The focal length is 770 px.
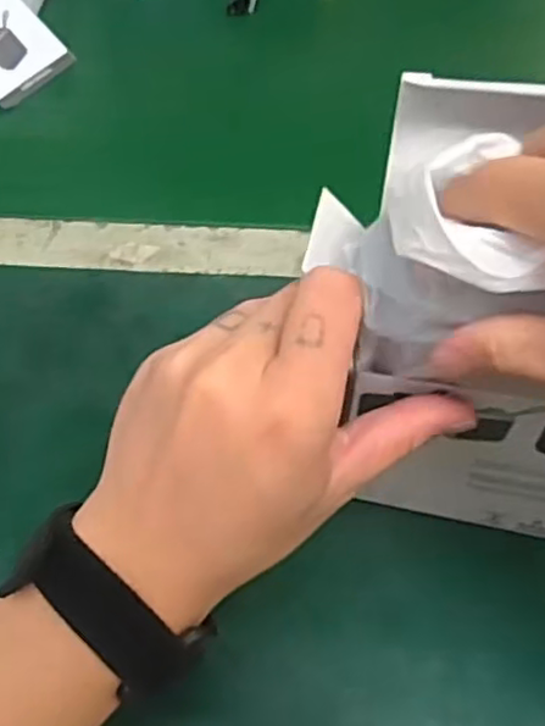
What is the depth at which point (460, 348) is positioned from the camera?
23.3 centimetres

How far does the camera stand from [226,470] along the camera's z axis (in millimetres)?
224

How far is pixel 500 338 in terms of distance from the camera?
0.733 feet

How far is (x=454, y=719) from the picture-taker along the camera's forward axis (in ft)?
1.026

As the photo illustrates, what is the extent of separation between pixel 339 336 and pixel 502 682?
0.592 ft

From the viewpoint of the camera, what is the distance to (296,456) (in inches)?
8.89

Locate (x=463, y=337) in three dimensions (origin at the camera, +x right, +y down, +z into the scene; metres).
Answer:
(0.054, -0.008, 0.232)

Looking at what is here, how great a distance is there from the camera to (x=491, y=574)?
0.344 metres

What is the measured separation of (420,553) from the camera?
13.54 inches

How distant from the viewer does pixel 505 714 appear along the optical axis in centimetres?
31.6

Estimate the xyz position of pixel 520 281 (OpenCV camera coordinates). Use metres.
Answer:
(0.062, -0.021, 0.205)

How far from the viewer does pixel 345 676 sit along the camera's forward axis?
0.315 metres

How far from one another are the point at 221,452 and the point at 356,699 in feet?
0.481

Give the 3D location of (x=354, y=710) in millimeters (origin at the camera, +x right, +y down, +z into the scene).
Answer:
(30, 135, 310)

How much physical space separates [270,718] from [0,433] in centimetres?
18.7
